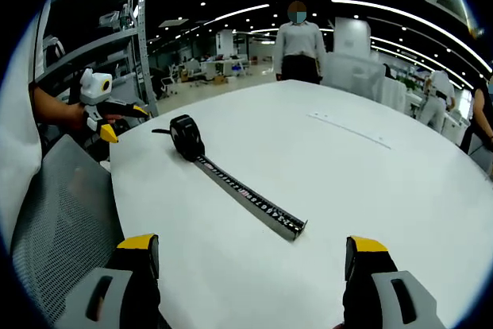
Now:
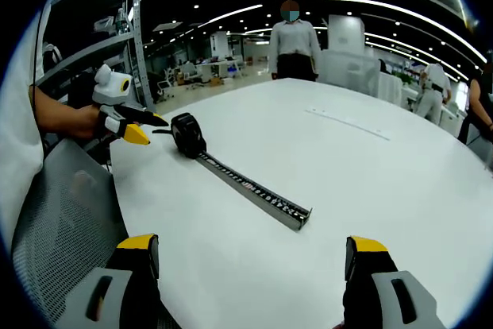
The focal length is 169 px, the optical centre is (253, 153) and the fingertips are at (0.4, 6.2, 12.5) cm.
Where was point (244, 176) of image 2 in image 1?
[240, 182]
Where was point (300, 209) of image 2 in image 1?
[295, 220]
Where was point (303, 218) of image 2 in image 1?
[298, 229]
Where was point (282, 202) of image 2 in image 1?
[277, 211]
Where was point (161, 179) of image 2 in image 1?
[159, 180]
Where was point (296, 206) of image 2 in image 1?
[292, 216]
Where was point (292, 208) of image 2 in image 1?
[288, 219]
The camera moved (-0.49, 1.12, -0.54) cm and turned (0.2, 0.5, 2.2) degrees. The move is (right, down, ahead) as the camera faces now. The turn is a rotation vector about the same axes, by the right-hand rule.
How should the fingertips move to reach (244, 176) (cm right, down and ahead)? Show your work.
Same point in image 1: (240, 182)
Lens distortion: small
With the camera's turn undone = (240, 182) rotated by (-0.2, -0.5, -2.2) degrees = (240, 183)
Shift in y = 183 - 176 = 7 px, too small to triangulate
Estimated depth: about 27.1 cm
Right of the camera = (x - centre x) * depth / focal length = (244 - 253) * 27.1 / 169 = -1.4 cm
Down from the camera = (y - centre y) * depth / focal length = (176 - 153) * 27.1 / 169 = 3.7 cm
From the fingertips = (right, down, depth) - fingertips = (-1.4, 3.7, 27.1) - (0.4, 6.2, 12.5) = (-1.8, -2.5, 14.6) cm
If I closed now, would that point be between the fingertips? no
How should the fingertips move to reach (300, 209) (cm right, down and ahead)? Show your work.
Same point in image 1: (295, 220)
Lens distortion: too large to triangulate
Estimated depth: about 20.6 cm
Right of the camera: about 6.1 cm
Down from the camera: about 7.3 cm
From the fingertips = (right, down, depth) - fingertips = (6.1, 7.3, 20.6) - (0.4, 6.2, 12.5) = (5.7, 1.1, 8.1) cm
If I closed now, would that point be between the fingertips? no
